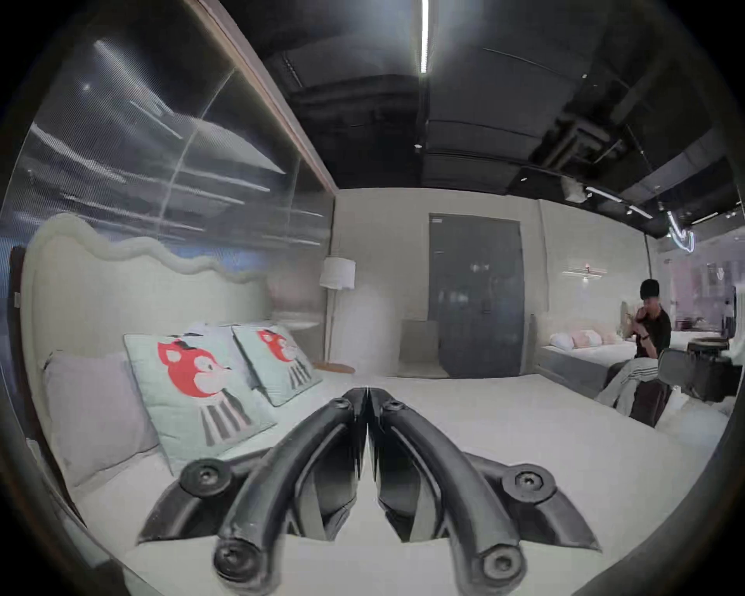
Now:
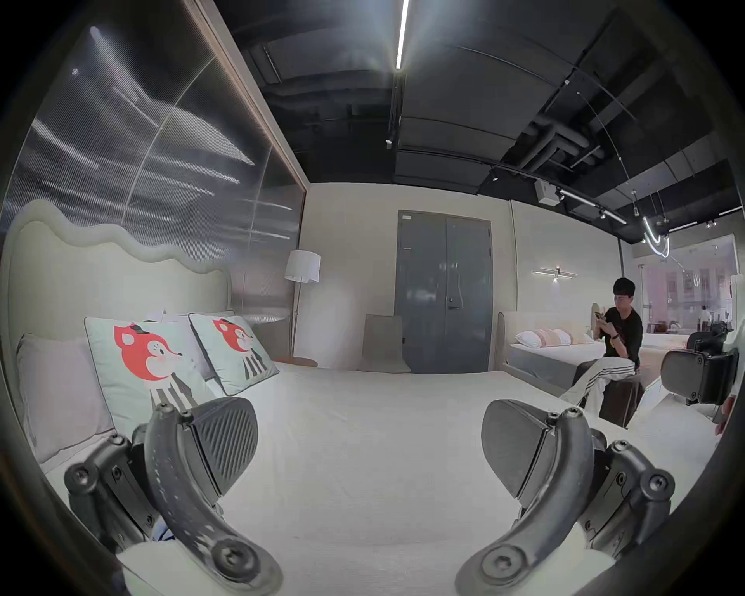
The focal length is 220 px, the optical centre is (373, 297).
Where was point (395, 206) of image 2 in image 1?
[425, 209]
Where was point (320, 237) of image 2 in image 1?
[351, 243]
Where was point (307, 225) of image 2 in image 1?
[338, 231]
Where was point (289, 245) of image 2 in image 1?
[321, 251]
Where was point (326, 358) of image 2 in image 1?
[362, 364]
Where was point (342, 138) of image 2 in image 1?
[367, 143]
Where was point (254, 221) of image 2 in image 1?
[286, 229]
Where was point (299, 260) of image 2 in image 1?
[334, 267]
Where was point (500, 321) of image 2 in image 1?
[532, 323]
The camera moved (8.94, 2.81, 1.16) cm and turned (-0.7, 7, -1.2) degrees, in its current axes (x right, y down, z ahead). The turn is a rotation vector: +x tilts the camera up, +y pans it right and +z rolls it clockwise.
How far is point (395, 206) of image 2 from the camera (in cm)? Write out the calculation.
In image 1: (425, 209)
Lens distortion: small
Corrected for the turn = (425, 209) rotated by (0.7, -7, 1.2) degrees = (399, 209)
Parallax in x = 399 - 395 = 4 px, too small to triangulate
Depth ≈ 301.5 cm
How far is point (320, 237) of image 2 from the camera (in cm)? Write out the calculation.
In image 1: (351, 243)
Lens distortion: small
Corrected for the turn = (351, 243) rotated by (0.7, -7, 1.2) degrees = (324, 238)
Parallax in x = 324 - 320 = 4 px, too small to triangulate
Depth ≈ 297.8 cm
